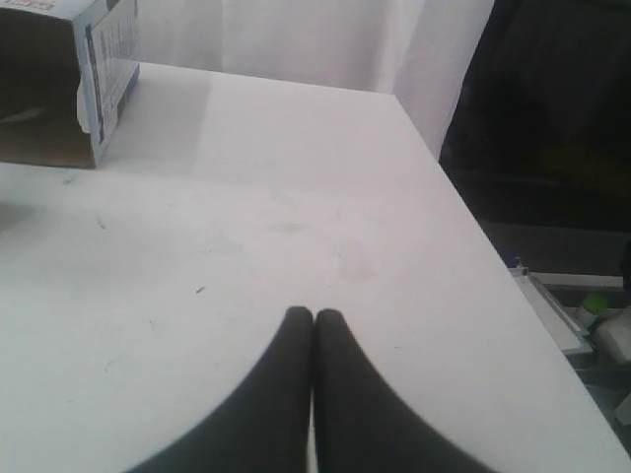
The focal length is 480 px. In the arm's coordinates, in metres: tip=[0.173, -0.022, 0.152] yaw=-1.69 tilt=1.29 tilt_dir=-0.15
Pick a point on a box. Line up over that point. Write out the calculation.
Box: at (69, 51)
Going straight down, the gripper lands: below the picture
Error right in the picture ≈ -0.182 m
Error up in the picture ≈ 0.303 m
Picture right, in the arm's axes = (cos(yaw), sin(yaw)) = (cos(-1.69), sin(-1.69)) = (-0.119, -0.993)
Picture up, in the arm's axes = (-sin(yaw), cos(yaw)) = (0.993, -0.119)
Move = error right × picture right + error up × picture up = -0.182 × (-0.119, -0.993) + 0.303 × (0.993, -0.119) = (0.323, 0.145) m
Goal = tip + move = (0.173, -0.022) + (0.323, 0.145) = (0.496, 0.123) m
Length of the move = √(0.323² + 0.145²) = 0.354 m
Lined up before the move (within 0.02 m)? 0.354 ≥ 0.02, so no
